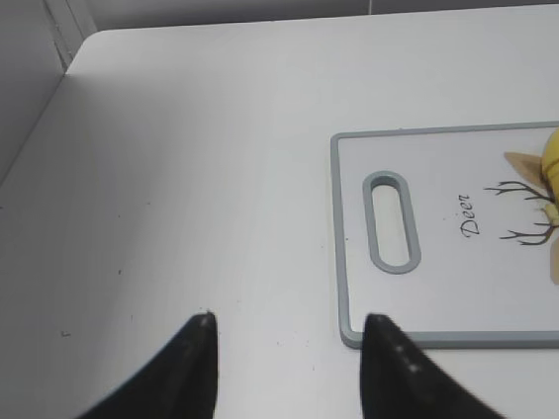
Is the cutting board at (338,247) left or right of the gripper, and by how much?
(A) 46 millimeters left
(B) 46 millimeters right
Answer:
(B)
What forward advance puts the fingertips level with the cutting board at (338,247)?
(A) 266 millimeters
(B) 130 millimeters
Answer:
(A)
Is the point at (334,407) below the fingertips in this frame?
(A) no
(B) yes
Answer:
(B)
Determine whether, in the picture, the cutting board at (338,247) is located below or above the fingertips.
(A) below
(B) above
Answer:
(B)
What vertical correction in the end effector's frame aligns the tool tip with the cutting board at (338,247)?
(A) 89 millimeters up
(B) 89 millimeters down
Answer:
(B)
